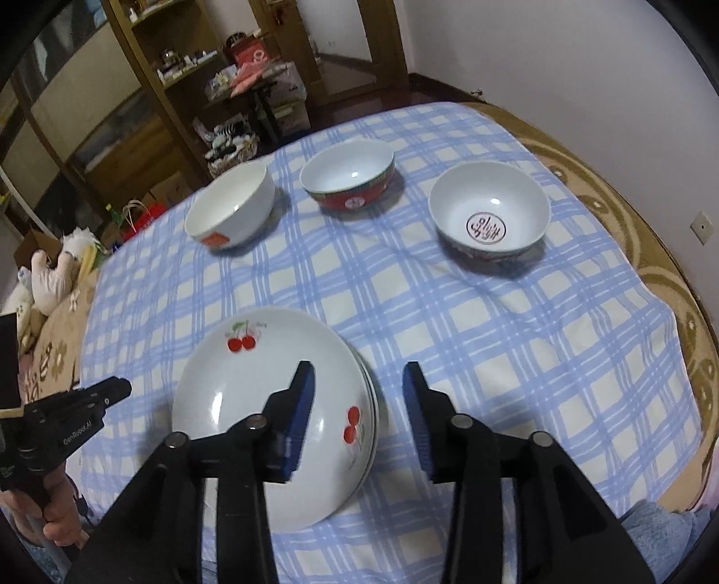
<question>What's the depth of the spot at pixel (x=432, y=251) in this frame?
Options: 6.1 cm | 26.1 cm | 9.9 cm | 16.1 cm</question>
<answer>26.1 cm</answer>
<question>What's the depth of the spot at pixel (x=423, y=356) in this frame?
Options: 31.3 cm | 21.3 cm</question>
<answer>21.3 cm</answer>
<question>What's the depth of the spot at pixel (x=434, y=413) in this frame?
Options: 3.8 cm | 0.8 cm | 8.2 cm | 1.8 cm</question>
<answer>8.2 cm</answer>
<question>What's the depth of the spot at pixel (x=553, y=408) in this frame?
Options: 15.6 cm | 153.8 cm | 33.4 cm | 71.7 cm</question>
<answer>15.6 cm</answer>
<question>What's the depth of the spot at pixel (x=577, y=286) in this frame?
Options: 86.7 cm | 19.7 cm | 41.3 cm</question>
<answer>19.7 cm</answer>
